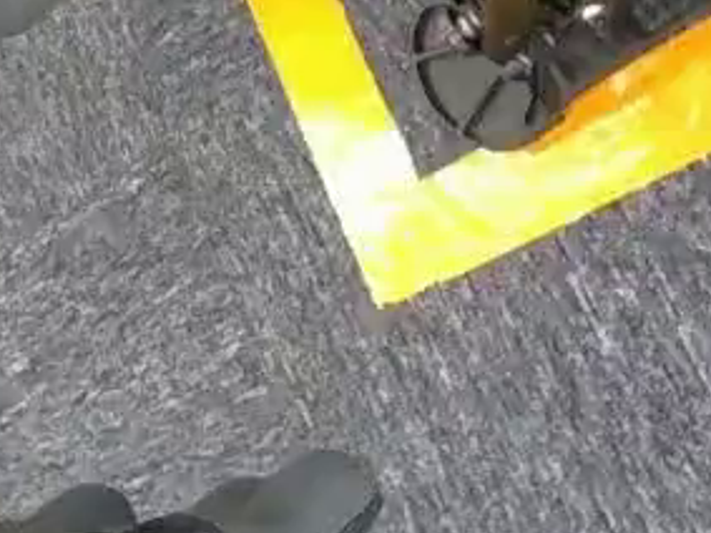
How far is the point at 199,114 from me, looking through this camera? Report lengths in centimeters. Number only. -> 75.7
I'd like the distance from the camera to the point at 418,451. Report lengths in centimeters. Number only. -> 67.4
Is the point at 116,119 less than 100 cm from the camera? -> yes
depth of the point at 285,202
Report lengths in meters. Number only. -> 0.722
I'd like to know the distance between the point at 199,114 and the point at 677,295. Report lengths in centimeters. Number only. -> 32.9
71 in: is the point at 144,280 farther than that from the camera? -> no
